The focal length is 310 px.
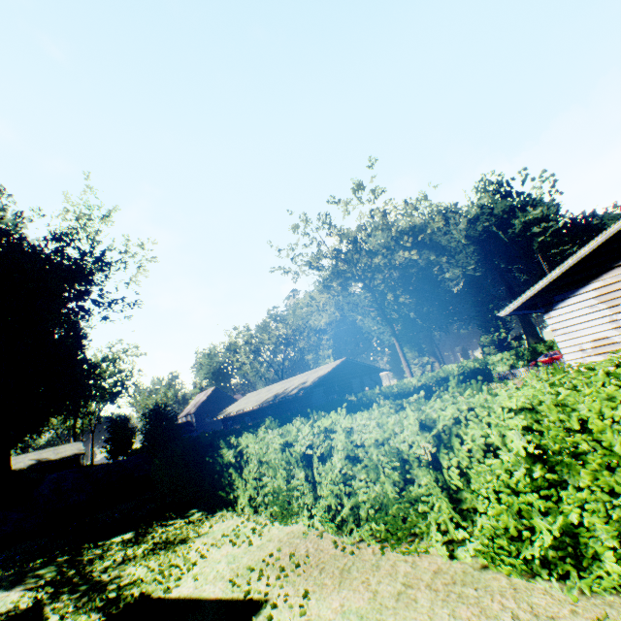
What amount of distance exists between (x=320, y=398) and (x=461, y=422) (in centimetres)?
2394

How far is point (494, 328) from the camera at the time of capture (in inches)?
2313

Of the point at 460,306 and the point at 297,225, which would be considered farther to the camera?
the point at 460,306

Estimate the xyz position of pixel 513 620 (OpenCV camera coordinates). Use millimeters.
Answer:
(2279, 3475, 3480)

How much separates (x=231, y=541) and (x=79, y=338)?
139 feet

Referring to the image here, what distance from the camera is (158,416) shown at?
850 inches

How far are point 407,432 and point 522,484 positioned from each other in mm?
1829

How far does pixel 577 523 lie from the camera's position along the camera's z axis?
3.92 metres

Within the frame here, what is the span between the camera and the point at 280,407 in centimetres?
3134

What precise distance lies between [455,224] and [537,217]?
45.0ft

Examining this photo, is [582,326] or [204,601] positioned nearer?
[204,601]

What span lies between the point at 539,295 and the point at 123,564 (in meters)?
16.0

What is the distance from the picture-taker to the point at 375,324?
78000 millimetres

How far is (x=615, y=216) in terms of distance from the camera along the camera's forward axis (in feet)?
175

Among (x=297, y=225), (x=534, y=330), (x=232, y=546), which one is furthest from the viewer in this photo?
(x=534, y=330)

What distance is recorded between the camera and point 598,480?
3.63 metres

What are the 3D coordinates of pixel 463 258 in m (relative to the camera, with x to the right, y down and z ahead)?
(28.59, -9.71, 58.09)

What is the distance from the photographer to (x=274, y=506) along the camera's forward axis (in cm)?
891

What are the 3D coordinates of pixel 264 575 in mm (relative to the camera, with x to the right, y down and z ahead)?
(-867, 4991, 5840)

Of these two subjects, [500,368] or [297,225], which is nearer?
[297,225]

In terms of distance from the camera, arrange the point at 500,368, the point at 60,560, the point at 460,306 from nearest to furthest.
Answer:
the point at 60,560 < the point at 500,368 < the point at 460,306

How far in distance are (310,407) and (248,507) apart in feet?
61.2

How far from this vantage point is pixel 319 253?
116ft
